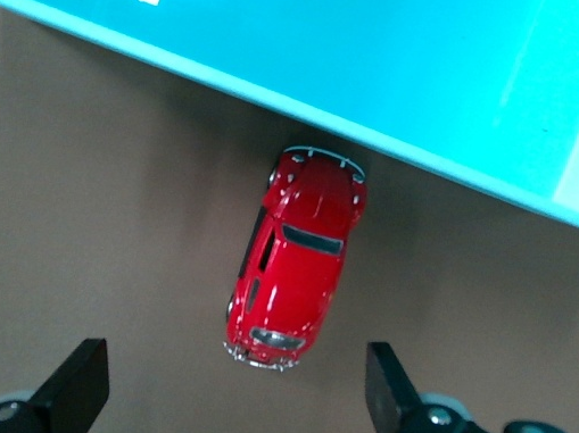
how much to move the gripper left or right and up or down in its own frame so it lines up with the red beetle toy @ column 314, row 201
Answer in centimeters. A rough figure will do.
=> Move 3 cm to the right and 5 cm up.
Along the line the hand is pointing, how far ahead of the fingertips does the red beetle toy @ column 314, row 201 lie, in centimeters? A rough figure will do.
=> 5 cm forward.
